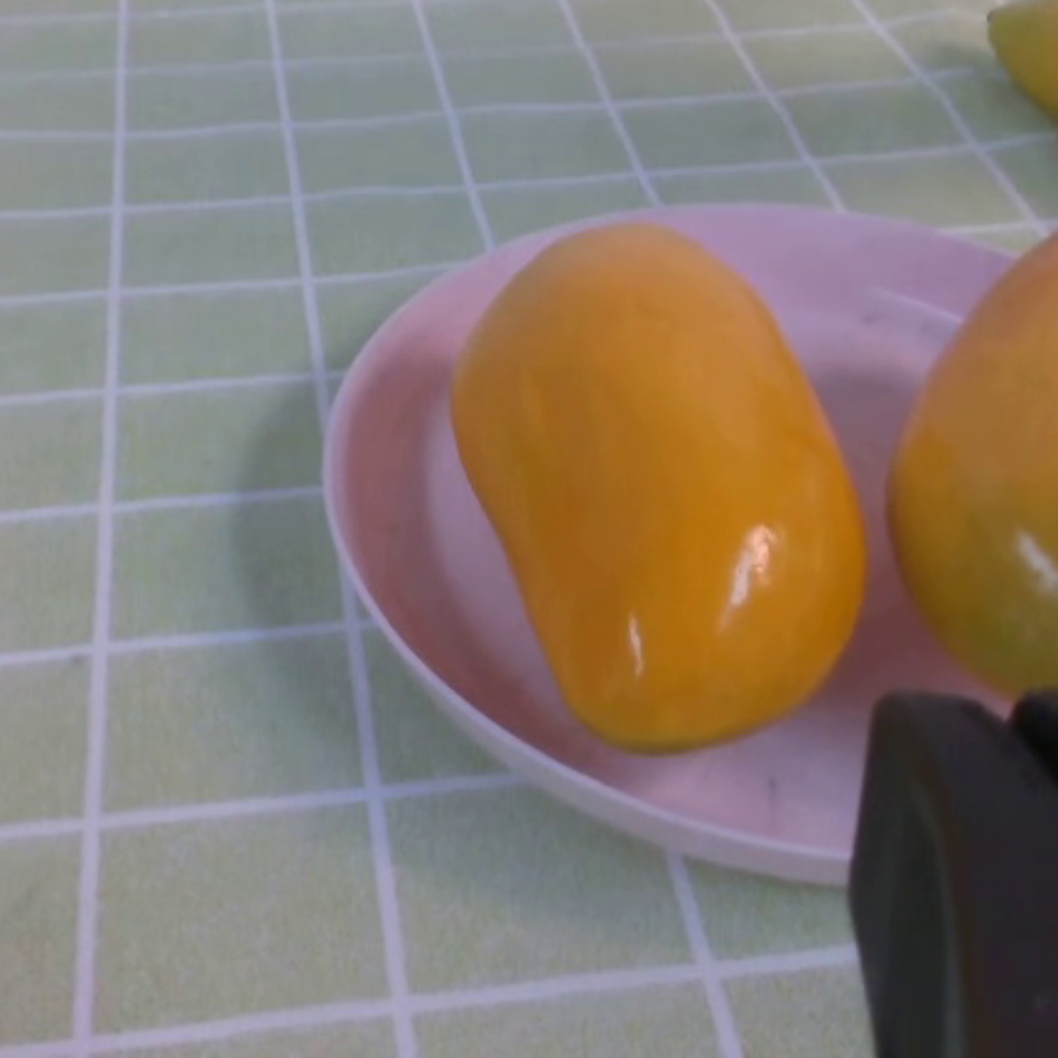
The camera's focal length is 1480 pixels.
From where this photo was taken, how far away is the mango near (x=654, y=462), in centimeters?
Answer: about 23.6 centimeters
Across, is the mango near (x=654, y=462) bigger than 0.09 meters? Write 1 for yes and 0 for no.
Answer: 0
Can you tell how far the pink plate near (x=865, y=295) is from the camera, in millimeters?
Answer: about 357 millimeters
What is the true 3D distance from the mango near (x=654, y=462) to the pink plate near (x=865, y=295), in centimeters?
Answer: about 14.6 centimeters
